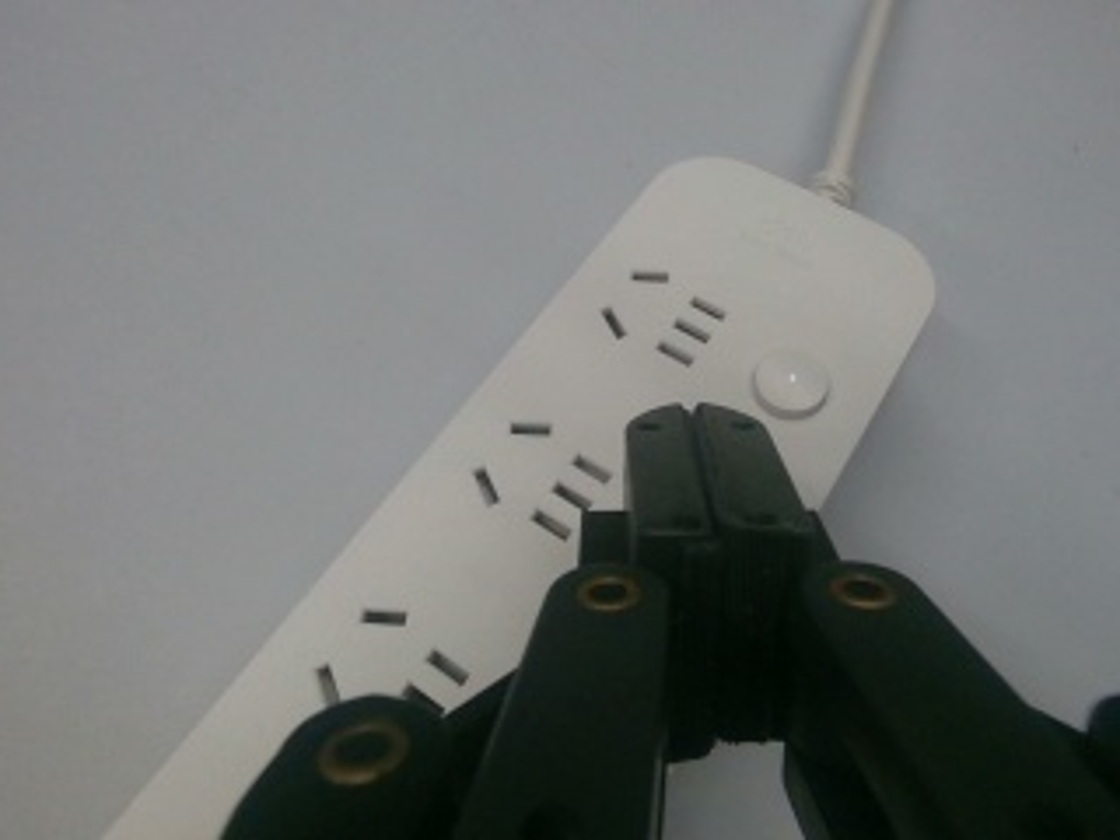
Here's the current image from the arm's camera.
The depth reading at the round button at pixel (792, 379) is 144 mm.
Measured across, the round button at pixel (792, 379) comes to 14 mm.
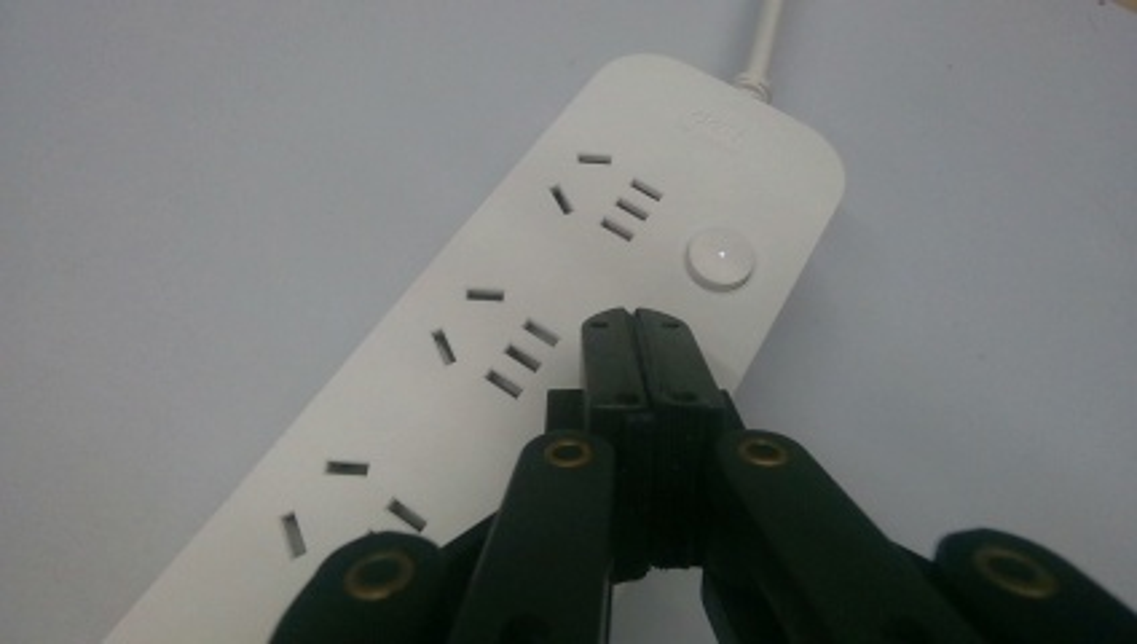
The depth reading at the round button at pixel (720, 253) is 123 mm.
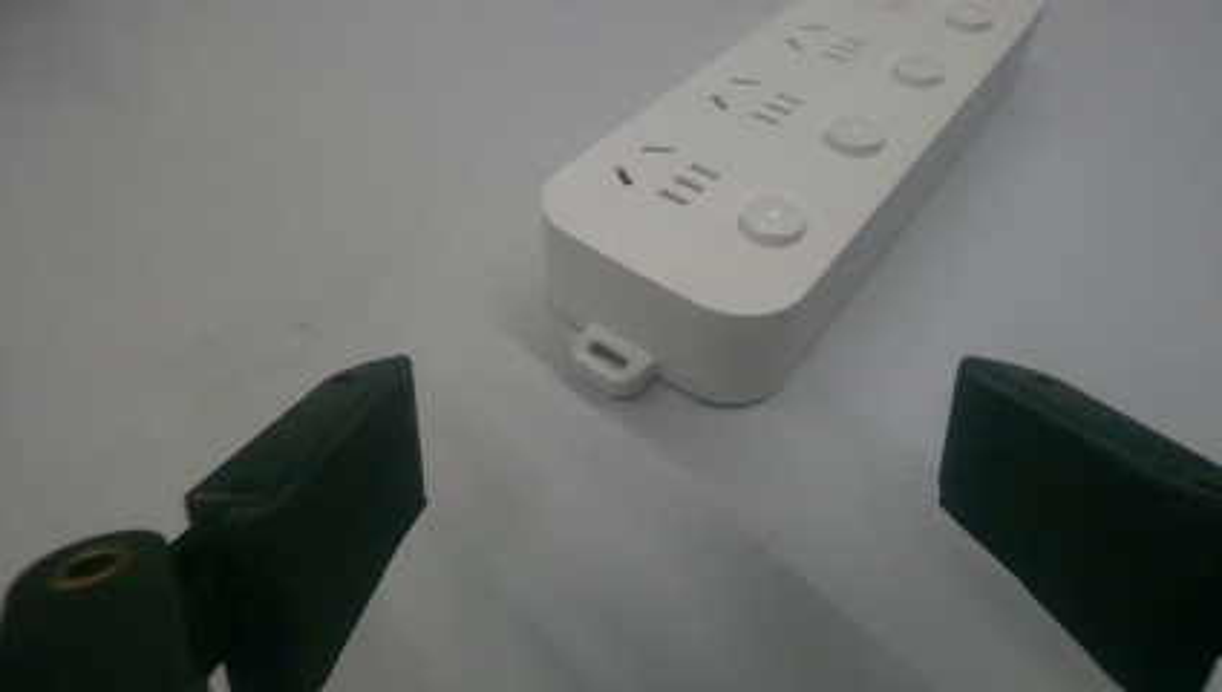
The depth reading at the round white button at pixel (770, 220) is 137 mm.
